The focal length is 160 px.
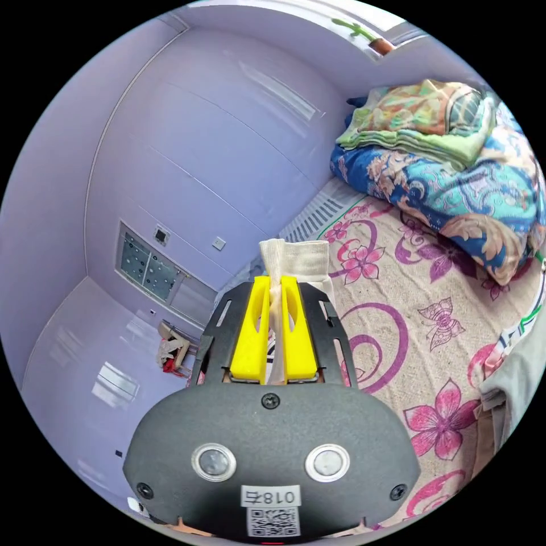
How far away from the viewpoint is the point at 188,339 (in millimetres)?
2306

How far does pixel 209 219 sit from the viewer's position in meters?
1.327

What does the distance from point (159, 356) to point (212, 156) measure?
277.1cm

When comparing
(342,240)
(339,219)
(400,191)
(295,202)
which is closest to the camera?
(400,191)

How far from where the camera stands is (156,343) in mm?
2256

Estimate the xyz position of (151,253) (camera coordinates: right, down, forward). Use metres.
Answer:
(-1.446, -0.300, 1.553)

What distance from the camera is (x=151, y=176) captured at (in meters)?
1.052

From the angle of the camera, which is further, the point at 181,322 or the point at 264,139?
the point at 181,322

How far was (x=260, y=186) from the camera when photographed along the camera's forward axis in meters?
1.159

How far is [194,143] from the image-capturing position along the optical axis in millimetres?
932

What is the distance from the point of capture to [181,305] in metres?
2.022

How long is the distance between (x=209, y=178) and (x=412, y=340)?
4.992ft

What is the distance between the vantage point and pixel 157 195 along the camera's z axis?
1171 millimetres

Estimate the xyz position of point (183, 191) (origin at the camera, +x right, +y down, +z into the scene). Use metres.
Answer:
(-0.813, -0.768, 1.173)

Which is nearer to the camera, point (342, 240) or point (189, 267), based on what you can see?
point (342, 240)

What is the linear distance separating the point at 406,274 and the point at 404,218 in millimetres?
199

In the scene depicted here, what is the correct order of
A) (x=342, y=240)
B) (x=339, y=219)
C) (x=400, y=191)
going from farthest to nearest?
(x=339, y=219) → (x=342, y=240) → (x=400, y=191)

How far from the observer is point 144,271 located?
1.724 metres

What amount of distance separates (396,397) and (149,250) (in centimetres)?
220.8

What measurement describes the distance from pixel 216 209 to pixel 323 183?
0.914m

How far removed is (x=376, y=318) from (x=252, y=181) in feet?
4.116

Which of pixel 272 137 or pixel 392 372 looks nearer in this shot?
pixel 392 372

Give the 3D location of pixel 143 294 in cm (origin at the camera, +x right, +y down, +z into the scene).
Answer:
(-196.1, 23.3, 193.5)
